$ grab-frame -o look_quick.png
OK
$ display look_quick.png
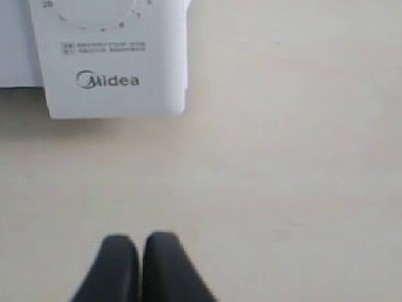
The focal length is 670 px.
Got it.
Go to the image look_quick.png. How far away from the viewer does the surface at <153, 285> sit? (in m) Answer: Approximately 0.098 m.
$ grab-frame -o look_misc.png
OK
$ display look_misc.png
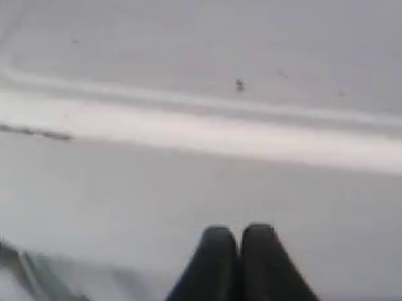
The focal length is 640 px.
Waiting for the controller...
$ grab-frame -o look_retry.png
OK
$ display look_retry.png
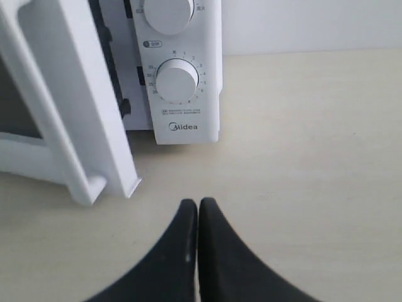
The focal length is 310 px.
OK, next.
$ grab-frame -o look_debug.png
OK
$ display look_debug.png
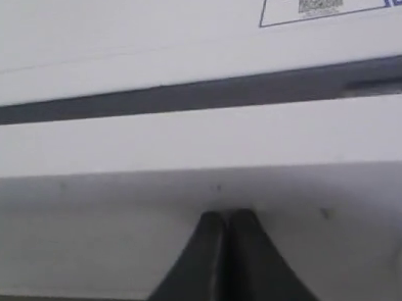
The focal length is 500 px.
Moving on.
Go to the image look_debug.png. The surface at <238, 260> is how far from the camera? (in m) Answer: Approximately 0.095 m.
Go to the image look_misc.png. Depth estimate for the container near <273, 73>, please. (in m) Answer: Looks like 0.186 m.
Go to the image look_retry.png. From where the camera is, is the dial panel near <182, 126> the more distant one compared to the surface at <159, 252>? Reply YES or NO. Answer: YES.
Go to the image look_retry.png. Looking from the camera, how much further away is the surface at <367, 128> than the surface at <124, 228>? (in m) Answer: 0.109 m more distance.
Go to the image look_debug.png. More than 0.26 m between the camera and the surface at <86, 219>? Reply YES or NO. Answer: NO.
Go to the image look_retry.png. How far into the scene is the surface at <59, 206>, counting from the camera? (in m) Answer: Estimated at 0.352 m.
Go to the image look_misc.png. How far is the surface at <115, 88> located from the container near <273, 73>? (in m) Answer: My estimate is 0.046 m.
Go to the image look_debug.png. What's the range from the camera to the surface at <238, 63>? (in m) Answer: I'd say 0.161 m.
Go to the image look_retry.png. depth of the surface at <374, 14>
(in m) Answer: Close to 0.596 m.
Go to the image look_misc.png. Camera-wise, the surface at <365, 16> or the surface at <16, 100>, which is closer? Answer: The surface at <16, 100> is the nearer one.
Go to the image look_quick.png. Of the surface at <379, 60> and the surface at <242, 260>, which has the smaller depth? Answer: The surface at <242, 260> is in front.
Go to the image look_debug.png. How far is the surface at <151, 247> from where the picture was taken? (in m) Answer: Depth: 0.136 m.
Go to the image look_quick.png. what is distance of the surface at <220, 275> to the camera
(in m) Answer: About 0.332 m.
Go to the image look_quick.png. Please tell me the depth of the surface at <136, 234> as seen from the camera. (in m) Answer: I'd estimate 0.352 m.
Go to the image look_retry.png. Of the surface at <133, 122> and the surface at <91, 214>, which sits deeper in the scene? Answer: Probably the surface at <133, 122>.
